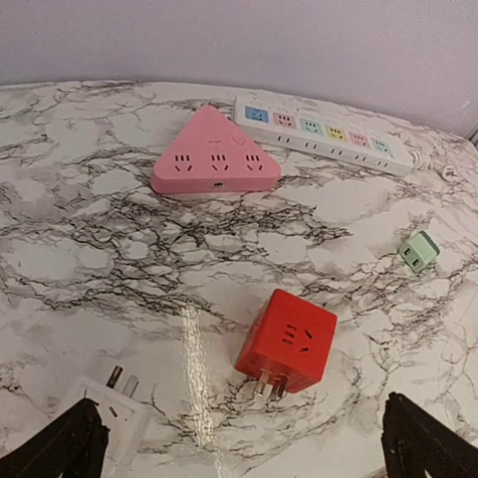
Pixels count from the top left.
Query: Moving the dark green cube adapter the greatest distance sideways to touch a side border, which border, right or left, would it touch?
Result: left
Query: If an editor dragged the two together until they overlapped, respecting occlusion by depth, which of the long white power strip or the plug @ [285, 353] would get covered?
Result: the long white power strip
Query: If the dark green cube adapter were picked up and set down right beside the plug, would it have moved mostly toward the camera or away from the camera?
Result: toward the camera
Query: Should someone behind the camera, looking the same way, grab the dark green cube adapter with their right or left hand to avoid reaching across their body?
Result: right
Query: Someone who gets it wrong says the long white power strip is on which side of the gripper in the camera view, left or right?
Result: left
Query: Which side of the long white power strip is its far side from the gripper, left or right, as the camera sees it?
Result: right
